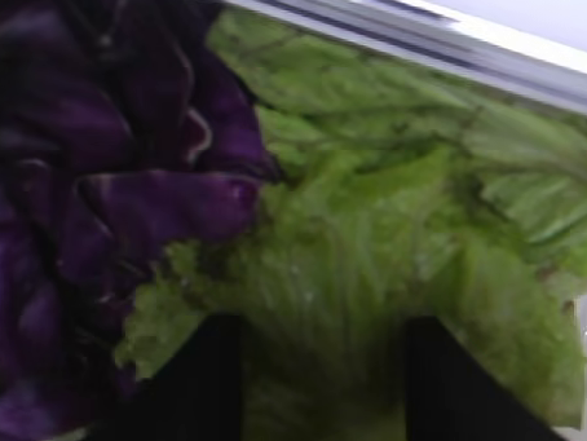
- distance from camera to pixel (298, 119) (millimetres): 115
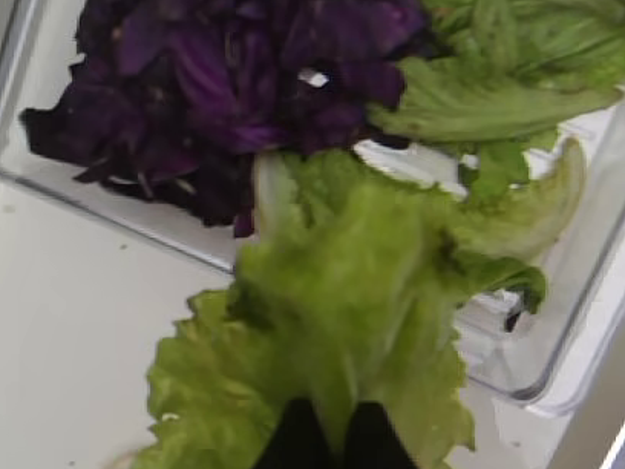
- distance from camera to pixel (85, 83) (millimetres): 263
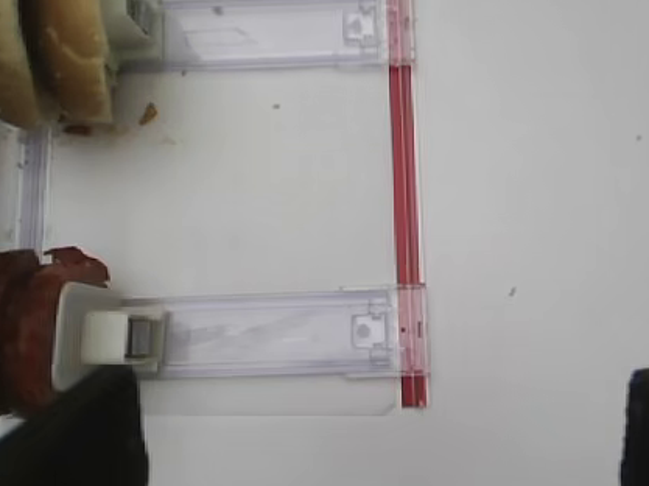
- distance from camera to pixel (108, 27) (millimetres): 315
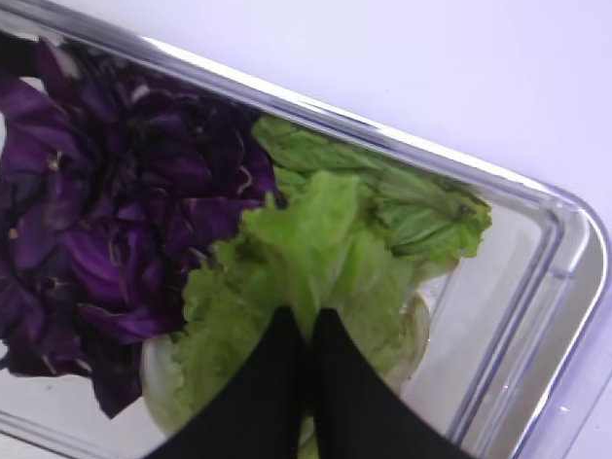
- distance from camera to pixel (431, 252) (millimetres): 176
